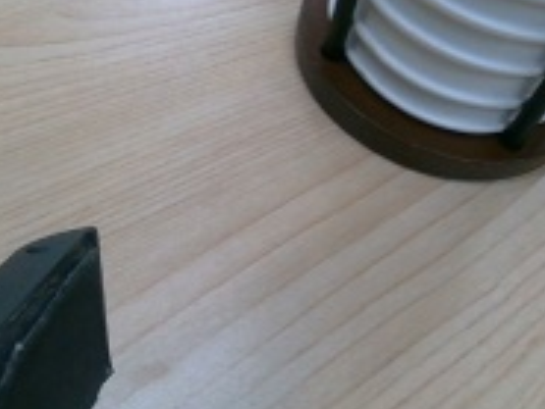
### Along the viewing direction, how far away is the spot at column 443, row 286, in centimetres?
18.0 centimeters

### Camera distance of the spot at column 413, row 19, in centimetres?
17.8 centimeters

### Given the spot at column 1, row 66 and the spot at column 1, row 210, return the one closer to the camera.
the spot at column 1, row 210

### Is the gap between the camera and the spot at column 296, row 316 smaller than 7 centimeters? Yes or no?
no

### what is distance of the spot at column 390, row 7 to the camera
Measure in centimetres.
18.1 centimeters

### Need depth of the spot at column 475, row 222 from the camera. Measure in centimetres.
19.5 centimeters

